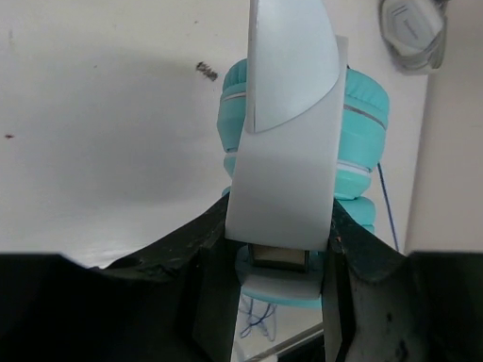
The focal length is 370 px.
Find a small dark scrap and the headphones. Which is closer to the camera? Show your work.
Small dark scrap: pixel (201, 67), depth ≈ 40.1 cm
Headphones: pixel (413, 10), depth ≈ 59.1 cm
Comparison: 40.1 < 59.1
Answer: small dark scrap
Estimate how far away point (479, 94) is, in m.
0.758
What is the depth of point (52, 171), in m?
0.312
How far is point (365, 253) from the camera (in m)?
0.080
